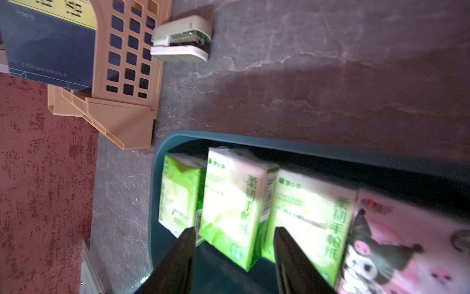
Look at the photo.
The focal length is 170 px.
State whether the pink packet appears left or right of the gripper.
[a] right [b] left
[a]

